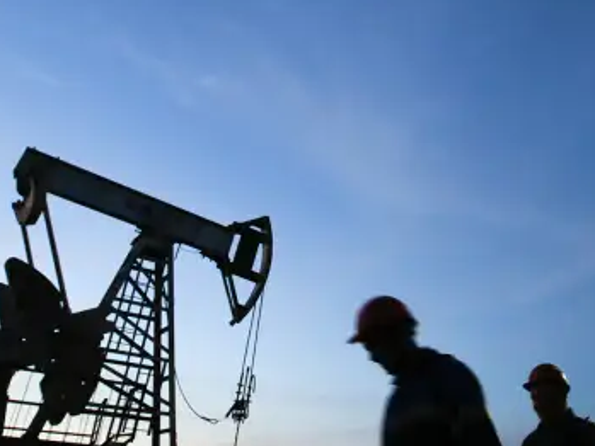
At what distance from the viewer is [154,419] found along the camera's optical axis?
44.8 ft

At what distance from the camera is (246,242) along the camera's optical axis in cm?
1595

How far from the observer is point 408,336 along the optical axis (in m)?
2.24

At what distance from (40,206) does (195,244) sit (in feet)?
10.7

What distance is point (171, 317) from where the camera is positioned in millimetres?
14651

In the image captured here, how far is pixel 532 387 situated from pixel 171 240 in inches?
482

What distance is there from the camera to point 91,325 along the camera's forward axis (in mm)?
13626

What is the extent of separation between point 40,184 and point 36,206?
495 mm

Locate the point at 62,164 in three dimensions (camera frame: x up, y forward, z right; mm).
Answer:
(1271, 14502, -4901)

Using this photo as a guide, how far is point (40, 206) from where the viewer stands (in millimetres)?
14131

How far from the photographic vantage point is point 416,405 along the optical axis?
75.8 inches

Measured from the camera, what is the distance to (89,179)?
14.7m

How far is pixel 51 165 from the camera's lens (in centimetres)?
1442

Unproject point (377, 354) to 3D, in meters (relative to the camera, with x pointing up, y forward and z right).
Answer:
(-0.52, 2.27, 0.32)

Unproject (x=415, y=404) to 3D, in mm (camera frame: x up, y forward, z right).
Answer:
(-617, 1937, 402)
